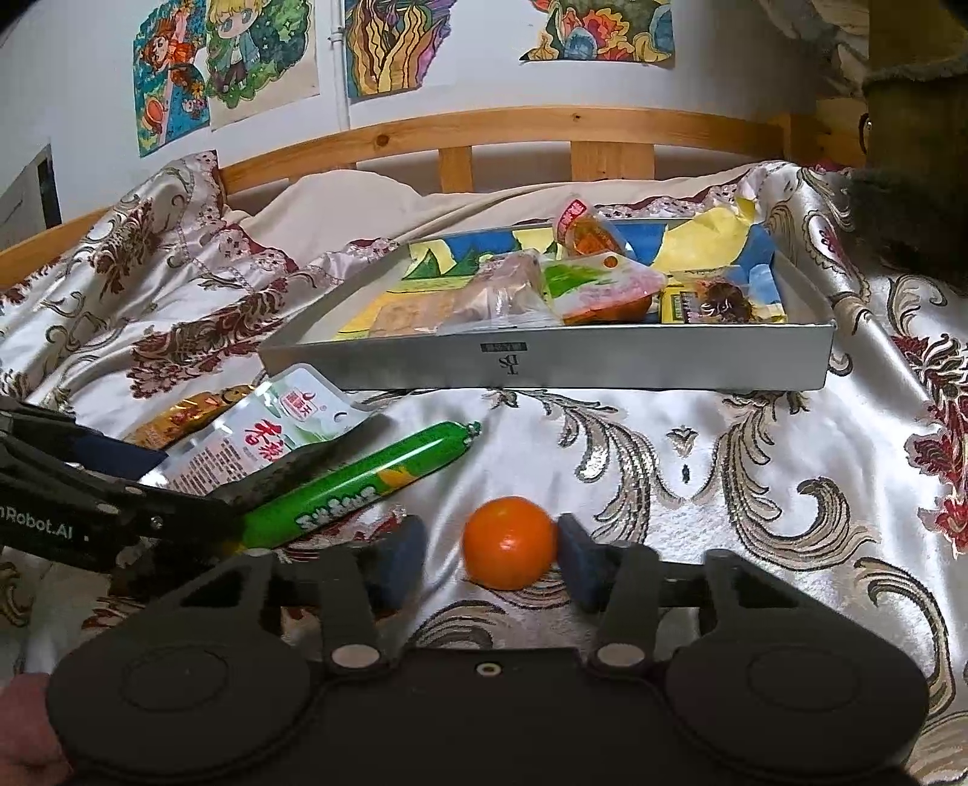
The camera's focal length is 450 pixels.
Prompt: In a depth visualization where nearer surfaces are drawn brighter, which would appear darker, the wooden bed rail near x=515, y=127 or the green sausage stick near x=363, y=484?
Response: The wooden bed rail.

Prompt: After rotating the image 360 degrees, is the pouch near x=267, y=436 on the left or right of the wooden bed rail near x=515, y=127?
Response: Left.

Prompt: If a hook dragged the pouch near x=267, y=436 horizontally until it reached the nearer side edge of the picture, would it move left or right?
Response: Left.

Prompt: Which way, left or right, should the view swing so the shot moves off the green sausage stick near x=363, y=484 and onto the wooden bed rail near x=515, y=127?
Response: Right.

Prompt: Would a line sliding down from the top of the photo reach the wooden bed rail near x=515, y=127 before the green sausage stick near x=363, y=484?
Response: Yes.

